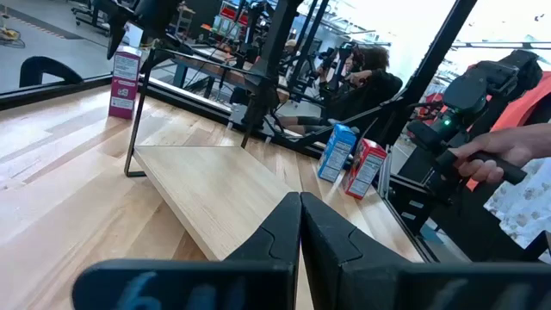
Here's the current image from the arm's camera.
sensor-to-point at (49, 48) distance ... 330 cm
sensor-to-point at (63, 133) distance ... 43 cm
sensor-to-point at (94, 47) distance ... 408 cm
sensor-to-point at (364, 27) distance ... 375 cm
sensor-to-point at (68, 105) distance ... 51 cm
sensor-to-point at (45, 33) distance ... 378 cm
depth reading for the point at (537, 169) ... 226 cm
